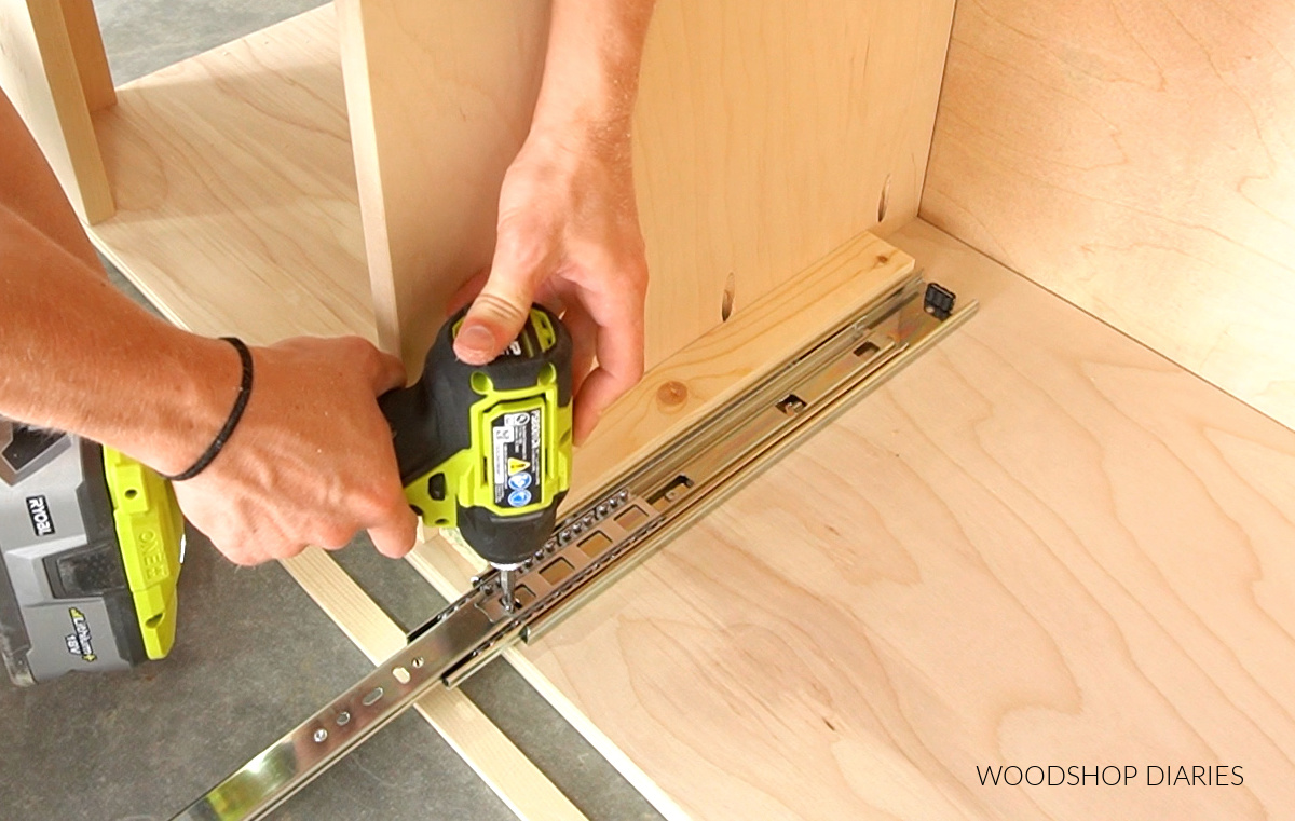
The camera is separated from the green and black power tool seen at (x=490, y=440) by 82.2 cm.
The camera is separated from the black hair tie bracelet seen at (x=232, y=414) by 78.6 cm.
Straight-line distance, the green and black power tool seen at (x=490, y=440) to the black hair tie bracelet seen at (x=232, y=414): 11.1 cm.
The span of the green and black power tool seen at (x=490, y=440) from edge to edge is 7.9 cm.
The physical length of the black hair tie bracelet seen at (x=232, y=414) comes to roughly 5.8 cm.
